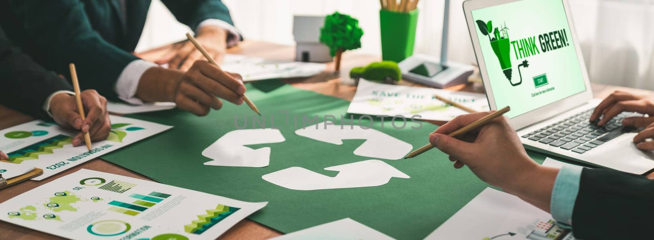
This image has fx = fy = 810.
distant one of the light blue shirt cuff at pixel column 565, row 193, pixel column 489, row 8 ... pixel column 489, row 8
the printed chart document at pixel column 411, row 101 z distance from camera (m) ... 1.53
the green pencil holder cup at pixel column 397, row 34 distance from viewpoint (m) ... 1.72
